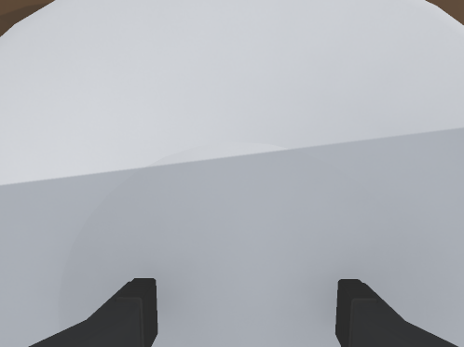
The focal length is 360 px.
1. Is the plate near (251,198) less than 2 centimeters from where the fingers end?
no
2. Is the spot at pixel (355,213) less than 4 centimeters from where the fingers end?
no
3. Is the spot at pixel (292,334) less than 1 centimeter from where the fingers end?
no
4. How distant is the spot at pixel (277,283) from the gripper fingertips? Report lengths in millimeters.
Roughly 16 millimeters.
